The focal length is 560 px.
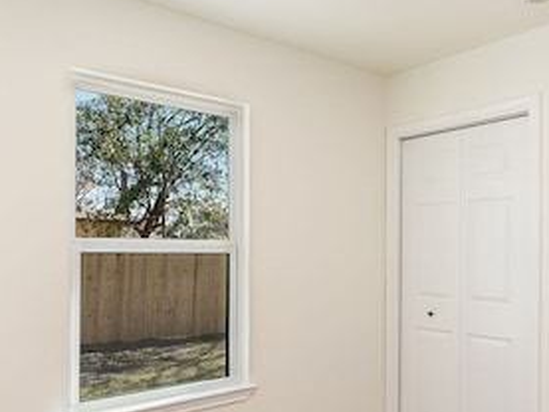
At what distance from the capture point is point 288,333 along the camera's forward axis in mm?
3163

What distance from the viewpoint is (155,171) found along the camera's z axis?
288 centimetres

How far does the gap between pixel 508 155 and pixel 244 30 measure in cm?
160

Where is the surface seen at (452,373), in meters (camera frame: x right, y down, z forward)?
(1.11, 1.04, 3.28)

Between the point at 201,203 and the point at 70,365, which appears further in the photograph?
the point at 201,203

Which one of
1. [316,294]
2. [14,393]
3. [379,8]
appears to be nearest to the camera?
[14,393]

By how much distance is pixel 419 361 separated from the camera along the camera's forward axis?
11.5 ft

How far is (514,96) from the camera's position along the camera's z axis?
9.86 ft

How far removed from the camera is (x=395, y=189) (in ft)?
12.0

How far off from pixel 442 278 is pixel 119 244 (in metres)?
1.93

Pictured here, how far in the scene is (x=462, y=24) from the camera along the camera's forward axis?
2.93 metres

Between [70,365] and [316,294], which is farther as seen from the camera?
[316,294]

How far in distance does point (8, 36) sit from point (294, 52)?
150 centimetres

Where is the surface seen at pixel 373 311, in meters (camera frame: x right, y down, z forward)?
(0.67, 0.71, 3.59)

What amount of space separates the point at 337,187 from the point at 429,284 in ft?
2.82

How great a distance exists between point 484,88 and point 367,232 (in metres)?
1.12

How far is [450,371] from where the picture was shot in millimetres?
3296

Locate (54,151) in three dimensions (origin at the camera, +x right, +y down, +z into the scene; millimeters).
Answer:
(-927, -222, 2527)

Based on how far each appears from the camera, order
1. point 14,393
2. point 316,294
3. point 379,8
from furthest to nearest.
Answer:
point 316,294
point 379,8
point 14,393

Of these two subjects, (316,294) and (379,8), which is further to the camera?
(316,294)

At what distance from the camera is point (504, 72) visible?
307cm

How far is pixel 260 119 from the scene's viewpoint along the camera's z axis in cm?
316

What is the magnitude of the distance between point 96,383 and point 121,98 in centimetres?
135
